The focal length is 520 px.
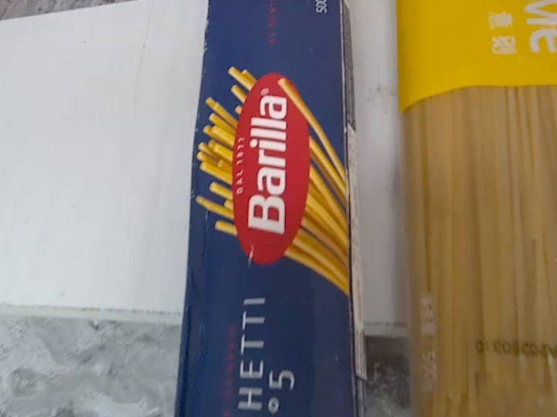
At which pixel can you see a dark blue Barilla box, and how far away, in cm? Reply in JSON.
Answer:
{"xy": [271, 247], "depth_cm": 20.6}

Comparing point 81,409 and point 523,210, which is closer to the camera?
point 523,210

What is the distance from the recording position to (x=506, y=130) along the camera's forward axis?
0.23m

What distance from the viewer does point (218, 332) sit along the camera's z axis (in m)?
0.20

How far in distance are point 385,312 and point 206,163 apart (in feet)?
0.32

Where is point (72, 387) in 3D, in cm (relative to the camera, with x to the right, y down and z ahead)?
(-12.4, 9.9, 29.7)

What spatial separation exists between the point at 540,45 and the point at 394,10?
85 millimetres

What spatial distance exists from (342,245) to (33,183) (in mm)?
185

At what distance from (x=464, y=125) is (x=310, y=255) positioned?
0.09m

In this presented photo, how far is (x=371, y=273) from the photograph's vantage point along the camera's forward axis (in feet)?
0.78

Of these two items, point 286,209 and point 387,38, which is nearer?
point 286,209

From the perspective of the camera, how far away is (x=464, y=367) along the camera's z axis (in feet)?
0.64

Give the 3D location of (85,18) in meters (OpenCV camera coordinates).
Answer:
(-0.134, -0.123, 0.335)

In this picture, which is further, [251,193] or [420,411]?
[251,193]

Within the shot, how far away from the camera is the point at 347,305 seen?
0.20m

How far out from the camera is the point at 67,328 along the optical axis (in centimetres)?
31.3

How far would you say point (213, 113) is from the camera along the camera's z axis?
244mm

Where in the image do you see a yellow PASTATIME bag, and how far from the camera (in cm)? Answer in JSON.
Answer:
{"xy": [524, 206], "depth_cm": 21.1}

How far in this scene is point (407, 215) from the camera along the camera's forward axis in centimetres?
23.1
